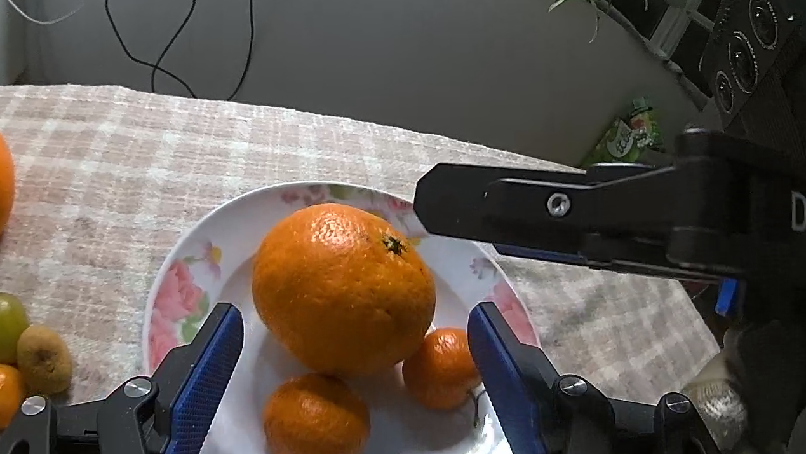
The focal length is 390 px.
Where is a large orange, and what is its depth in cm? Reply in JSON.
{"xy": [340, 287], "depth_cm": 12.2}
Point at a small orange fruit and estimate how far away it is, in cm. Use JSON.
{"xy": [316, 418], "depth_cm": 11.3}
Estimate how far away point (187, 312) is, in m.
0.140
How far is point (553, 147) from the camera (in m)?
0.801
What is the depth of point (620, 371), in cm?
21.3
